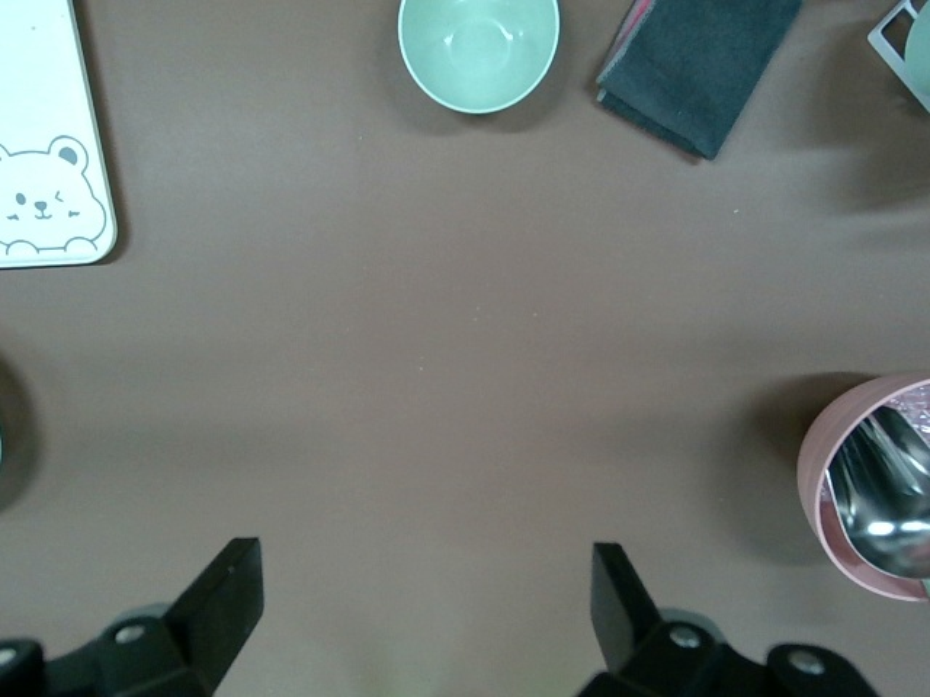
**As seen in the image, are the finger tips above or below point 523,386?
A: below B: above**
A: below

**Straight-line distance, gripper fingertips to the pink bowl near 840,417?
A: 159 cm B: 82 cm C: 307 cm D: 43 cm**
D: 43 cm

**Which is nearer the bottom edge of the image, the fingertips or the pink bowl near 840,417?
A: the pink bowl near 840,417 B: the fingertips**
B: the fingertips

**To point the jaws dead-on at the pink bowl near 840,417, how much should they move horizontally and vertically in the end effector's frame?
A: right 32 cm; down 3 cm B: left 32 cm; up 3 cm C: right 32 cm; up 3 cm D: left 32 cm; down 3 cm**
A: right 32 cm; down 3 cm

